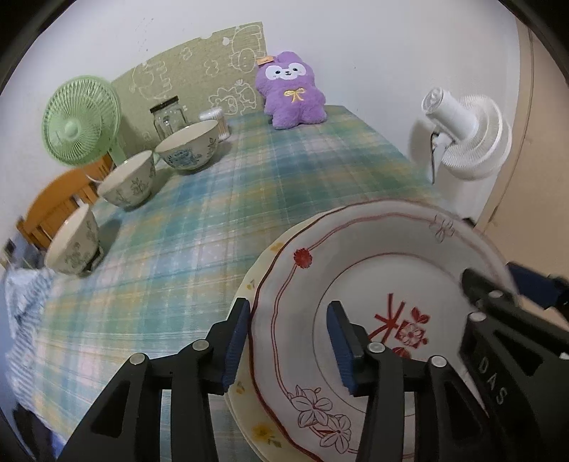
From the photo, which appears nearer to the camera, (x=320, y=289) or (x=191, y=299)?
(x=320, y=289)

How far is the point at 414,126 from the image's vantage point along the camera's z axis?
0.560 m

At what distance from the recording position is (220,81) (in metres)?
0.424

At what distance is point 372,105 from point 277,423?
28.08 inches

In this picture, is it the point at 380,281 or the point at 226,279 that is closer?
the point at 380,281

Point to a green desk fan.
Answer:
[80,130]

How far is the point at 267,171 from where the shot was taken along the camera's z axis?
308 millimetres

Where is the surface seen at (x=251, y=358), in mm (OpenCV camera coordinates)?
(-18, 57, 102)

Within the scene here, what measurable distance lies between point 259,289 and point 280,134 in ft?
1.204

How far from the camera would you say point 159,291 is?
199 millimetres

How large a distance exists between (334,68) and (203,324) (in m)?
0.630

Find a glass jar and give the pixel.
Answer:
[169,116]

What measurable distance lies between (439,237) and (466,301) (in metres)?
0.052

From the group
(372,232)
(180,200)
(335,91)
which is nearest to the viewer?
(372,232)

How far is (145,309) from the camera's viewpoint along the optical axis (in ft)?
0.615

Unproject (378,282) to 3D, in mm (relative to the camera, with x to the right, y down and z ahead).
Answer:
(63, 23, 140)

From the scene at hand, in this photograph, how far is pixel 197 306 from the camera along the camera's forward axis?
0.183 m

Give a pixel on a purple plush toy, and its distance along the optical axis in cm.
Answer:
(293, 91), 36.8 cm

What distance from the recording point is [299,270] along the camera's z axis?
13.6cm

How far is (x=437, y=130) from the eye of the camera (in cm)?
43.5

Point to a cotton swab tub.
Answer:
(217,116)
